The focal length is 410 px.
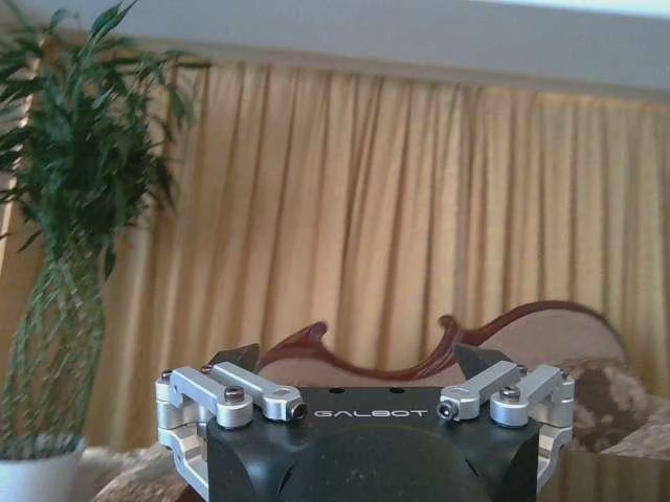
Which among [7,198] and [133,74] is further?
[133,74]

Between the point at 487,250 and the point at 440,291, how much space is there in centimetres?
38.4

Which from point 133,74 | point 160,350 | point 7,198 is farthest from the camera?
point 160,350

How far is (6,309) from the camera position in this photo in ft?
7.34

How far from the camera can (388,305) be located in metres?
2.34

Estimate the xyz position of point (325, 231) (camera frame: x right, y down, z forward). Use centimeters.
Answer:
(-6.7, -14.4, 235.6)

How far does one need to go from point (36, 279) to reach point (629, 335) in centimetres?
333.6

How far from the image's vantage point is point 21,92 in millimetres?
1635

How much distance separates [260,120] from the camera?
241.0 centimetres

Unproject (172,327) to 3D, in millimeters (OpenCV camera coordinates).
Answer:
(-894, 386, 2233)

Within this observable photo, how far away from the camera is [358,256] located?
2375mm

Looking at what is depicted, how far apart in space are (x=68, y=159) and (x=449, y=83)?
204.4cm

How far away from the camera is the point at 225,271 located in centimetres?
231.9

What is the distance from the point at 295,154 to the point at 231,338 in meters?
1.11

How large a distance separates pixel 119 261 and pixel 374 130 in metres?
1.63

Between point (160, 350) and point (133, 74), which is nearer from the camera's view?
point (133, 74)

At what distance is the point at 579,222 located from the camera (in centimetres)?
243.4

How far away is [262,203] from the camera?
2365mm

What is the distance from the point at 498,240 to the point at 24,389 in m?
2.36

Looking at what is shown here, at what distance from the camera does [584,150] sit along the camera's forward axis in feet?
8.15

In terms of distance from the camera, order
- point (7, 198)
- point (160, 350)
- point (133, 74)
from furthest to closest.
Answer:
point (160, 350), point (133, 74), point (7, 198)

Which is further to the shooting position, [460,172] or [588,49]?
[460,172]

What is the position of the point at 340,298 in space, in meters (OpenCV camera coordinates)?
(0.022, 0.234, 2.315)
